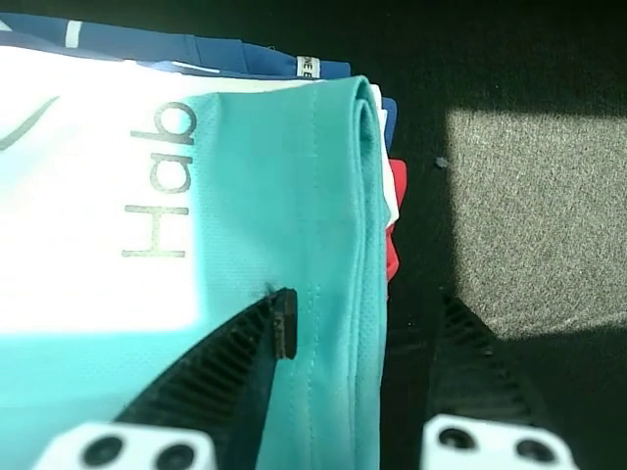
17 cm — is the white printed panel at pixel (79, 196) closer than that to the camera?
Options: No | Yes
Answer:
Yes
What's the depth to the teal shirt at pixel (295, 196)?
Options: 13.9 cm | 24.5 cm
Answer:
13.9 cm
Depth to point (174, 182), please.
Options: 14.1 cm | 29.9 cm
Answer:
14.1 cm
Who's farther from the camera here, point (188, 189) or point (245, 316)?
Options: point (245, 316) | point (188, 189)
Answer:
point (188, 189)
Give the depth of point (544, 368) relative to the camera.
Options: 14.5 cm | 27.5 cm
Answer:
27.5 cm
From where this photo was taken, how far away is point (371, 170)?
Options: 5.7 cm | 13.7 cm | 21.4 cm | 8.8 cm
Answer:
13.7 cm
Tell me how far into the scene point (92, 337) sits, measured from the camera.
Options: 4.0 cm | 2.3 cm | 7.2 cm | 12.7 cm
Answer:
12.7 cm
